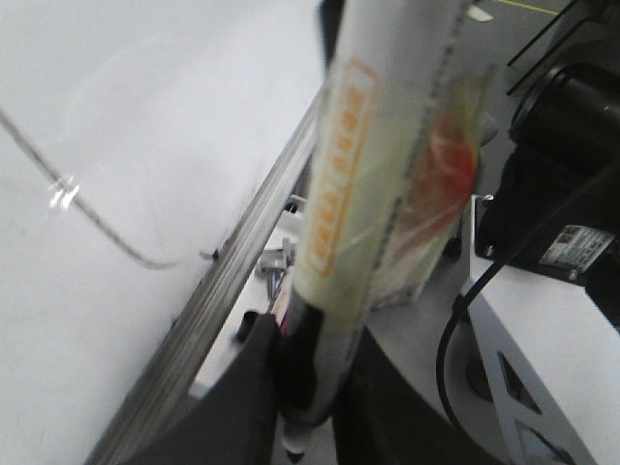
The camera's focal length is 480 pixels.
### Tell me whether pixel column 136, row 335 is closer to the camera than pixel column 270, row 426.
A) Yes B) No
B

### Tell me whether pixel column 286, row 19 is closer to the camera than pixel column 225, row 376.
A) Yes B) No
B

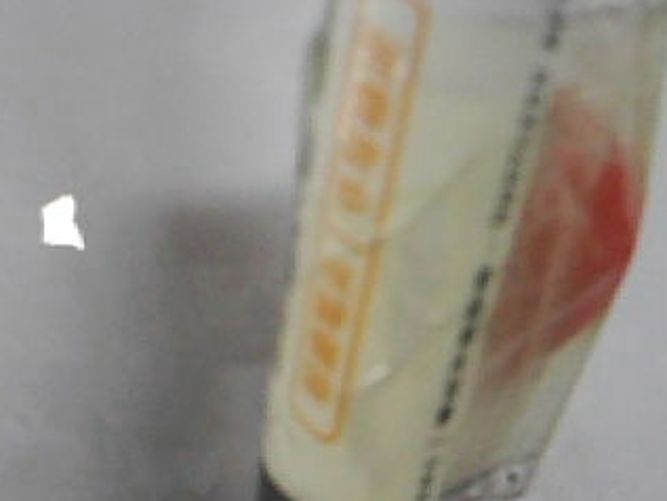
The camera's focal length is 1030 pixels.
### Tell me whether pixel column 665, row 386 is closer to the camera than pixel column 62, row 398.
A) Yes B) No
B

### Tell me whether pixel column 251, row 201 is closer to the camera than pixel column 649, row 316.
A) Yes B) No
A

